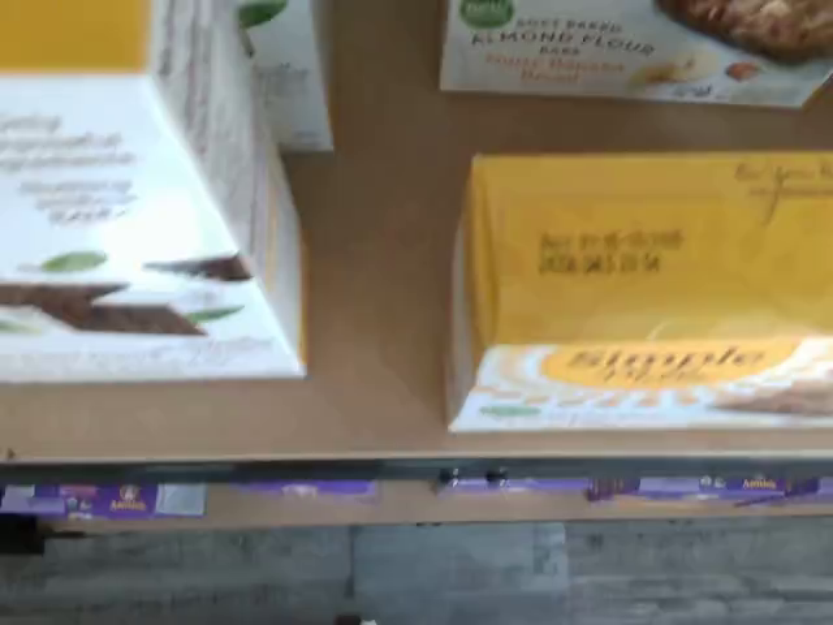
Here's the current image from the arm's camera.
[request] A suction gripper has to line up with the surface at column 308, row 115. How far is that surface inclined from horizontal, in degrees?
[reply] 90 deg
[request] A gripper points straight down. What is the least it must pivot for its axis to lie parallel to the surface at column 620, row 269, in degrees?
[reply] 88 deg
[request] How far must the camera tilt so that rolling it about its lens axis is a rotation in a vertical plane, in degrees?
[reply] 73 deg
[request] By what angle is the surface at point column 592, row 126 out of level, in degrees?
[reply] 0 deg
